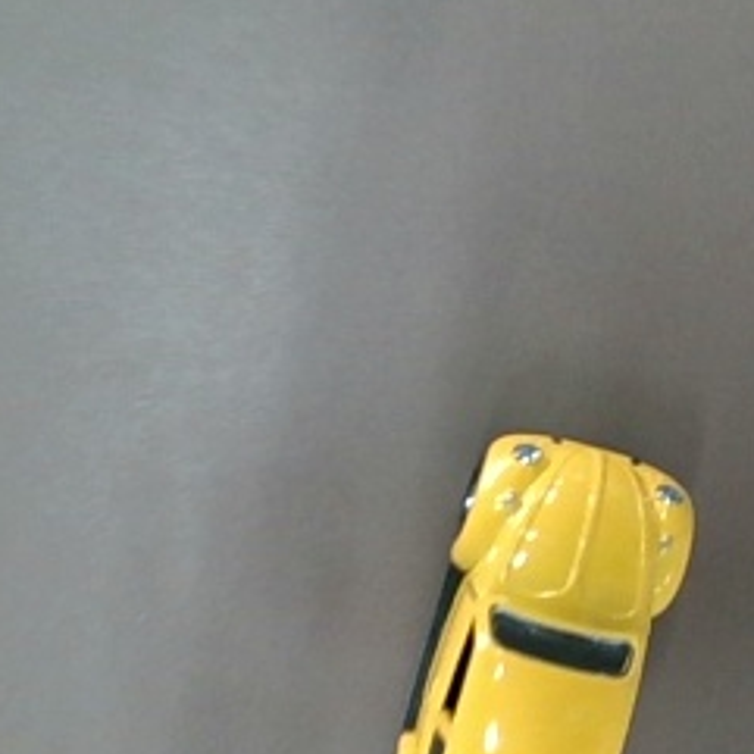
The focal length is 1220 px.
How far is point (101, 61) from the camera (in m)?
0.242
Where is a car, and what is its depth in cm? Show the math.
Pixel: (539, 686)
Endpoints: (424, 659), (630, 724)
Size in the image = √((630 - 424)² + (724 - 659)²) = 216 px
Real size ≈ 4.2 cm
Distance = focal length · real size / size in the image = 1220 · 4.2 / 216 = 23.7 cm
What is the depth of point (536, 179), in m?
0.254
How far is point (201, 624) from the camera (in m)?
0.260
